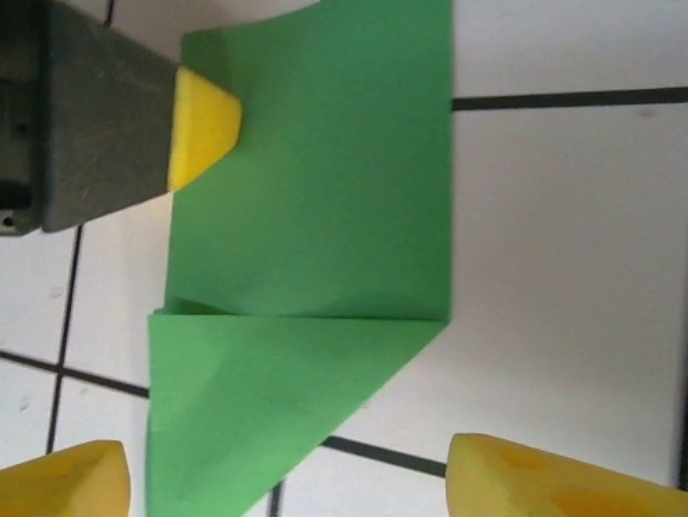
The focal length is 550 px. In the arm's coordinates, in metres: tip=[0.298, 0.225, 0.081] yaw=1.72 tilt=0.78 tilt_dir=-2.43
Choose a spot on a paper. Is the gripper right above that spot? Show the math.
Paper: pixel (308, 265)
Going straight down, the gripper lands at: (400, 422)
Error right in the image ≈ -0.025 m
Error up in the image ≈ 0.047 m
Image right, in the arm's axes = (cos(yaw), sin(yaw)) = (cos(1.72), sin(1.72)) = (-0.149, 0.989)
Image up, in the arm's axes = (-sin(yaw), cos(yaw)) = (-0.989, -0.149)
Move = error right * image right + error up * image up = -0.025 * (-0.149, 0.989) + 0.047 * (-0.989, -0.149) = (-0.043, -0.032) m
New position = tip + move = (0.298, 0.225) + (-0.043, -0.032) = (0.255, 0.193) m
Distance to move = sqrt((-0.043)^2 + (-0.032)^2) = 0.054 m
Lined up (within 0.02 m)? 0.054 >= 0.02, so no
